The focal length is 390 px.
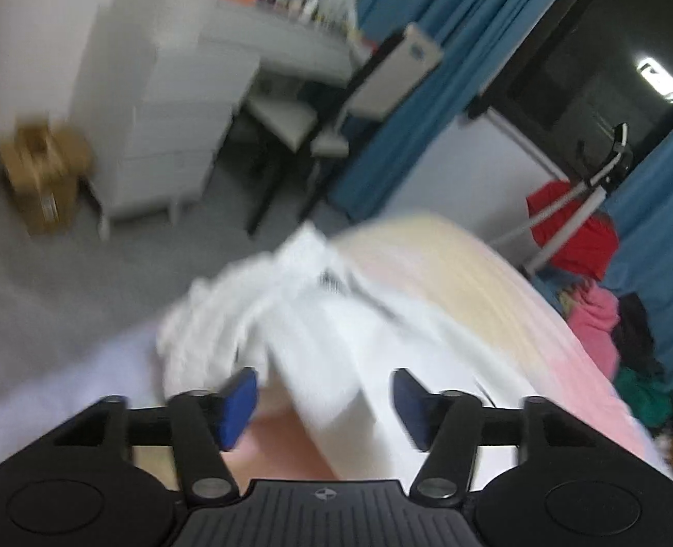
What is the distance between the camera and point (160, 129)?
965mm

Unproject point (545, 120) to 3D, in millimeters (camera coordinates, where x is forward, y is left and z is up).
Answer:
(1673, -1087, 794)

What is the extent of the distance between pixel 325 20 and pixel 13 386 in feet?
5.81

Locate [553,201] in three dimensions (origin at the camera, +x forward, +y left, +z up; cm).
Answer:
(136.9, -87.8, 29.5)

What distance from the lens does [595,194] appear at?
1.05 metres

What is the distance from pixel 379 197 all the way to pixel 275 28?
3.904 feet

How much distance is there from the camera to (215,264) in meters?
1.35

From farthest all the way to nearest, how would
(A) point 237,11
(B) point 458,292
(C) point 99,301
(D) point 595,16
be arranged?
1. (D) point 595,16
2. (C) point 99,301
3. (A) point 237,11
4. (B) point 458,292

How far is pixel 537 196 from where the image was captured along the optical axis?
1446 millimetres

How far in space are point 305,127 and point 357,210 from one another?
68.5 cm

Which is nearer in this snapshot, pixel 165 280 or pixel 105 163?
pixel 105 163

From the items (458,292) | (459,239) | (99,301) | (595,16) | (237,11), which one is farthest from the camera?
(595,16)

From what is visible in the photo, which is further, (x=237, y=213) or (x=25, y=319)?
(x=237, y=213)

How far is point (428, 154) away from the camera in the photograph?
1974 mm

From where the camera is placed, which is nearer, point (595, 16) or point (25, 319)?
point (25, 319)

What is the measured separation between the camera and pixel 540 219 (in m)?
1.31

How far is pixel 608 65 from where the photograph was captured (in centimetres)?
139.6

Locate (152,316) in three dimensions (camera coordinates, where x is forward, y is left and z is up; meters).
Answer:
(1.058, 0.550, -0.128)

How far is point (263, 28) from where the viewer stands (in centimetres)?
94.3

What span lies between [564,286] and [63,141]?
6.599 feet

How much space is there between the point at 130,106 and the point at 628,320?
205.8 centimetres

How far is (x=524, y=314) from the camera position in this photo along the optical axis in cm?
61.5

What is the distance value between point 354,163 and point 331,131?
0.42 m
